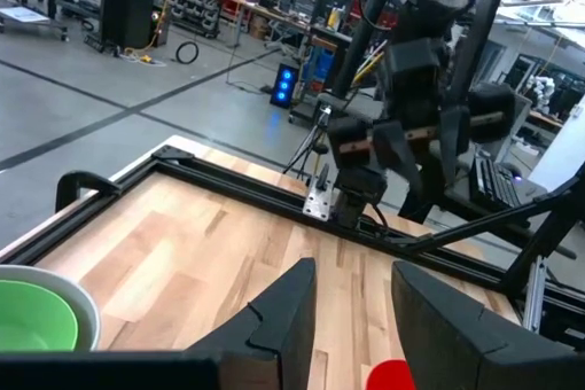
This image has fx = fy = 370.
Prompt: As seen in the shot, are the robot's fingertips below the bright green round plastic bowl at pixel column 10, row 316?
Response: no

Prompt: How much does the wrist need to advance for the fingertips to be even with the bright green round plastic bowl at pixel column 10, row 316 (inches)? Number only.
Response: 6.8

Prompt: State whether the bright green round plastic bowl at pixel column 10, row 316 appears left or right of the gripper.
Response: left

